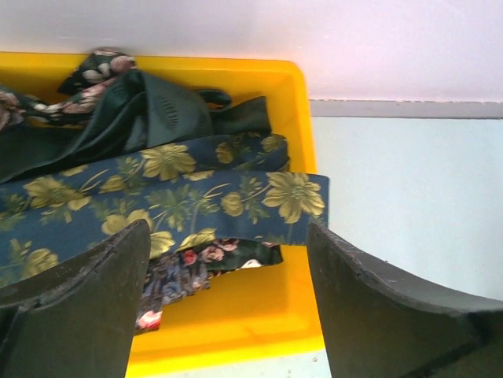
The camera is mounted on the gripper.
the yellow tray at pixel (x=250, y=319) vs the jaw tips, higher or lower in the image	Lower
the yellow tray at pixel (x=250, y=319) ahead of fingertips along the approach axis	2.5cm
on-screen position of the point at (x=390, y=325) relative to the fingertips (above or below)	Below
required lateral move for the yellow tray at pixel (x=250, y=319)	Right
